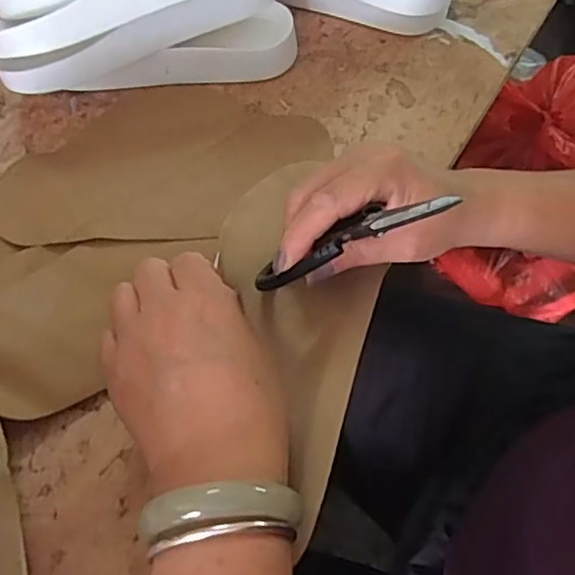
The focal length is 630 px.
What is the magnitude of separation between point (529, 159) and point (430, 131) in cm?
65.7

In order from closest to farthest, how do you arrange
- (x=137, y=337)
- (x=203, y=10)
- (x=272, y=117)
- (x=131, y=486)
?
(x=137, y=337), (x=131, y=486), (x=203, y=10), (x=272, y=117)

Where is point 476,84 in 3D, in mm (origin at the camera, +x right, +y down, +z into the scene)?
(152, -166, 493)

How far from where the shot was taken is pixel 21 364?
38.5cm

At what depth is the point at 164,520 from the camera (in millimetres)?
271

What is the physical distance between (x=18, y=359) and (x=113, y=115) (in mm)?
212

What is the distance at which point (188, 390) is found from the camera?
0.291 m

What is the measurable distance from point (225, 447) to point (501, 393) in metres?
0.309

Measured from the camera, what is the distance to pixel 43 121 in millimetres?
493

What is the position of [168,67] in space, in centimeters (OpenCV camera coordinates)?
(-9.7, -18.0, 48.6)

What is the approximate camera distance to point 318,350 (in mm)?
369

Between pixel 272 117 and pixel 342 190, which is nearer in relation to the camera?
pixel 342 190

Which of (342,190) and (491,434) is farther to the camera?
(491,434)

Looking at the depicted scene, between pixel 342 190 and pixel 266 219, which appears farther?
pixel 266 219

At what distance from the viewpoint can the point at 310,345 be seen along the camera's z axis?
37.1 centimetres

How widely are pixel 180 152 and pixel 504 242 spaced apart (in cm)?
23.8

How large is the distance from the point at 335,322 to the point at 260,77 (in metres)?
0.239

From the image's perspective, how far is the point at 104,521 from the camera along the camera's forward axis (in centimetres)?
36.1

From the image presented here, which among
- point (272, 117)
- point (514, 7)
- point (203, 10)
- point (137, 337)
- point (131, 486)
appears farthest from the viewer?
point (514, 7)

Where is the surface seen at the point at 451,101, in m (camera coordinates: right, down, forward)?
(0.130, -0.151, 0.489)

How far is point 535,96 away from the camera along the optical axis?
1090 millimetres

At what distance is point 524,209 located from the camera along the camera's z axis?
37.3 cm

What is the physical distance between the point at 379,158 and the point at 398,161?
0.42 inches
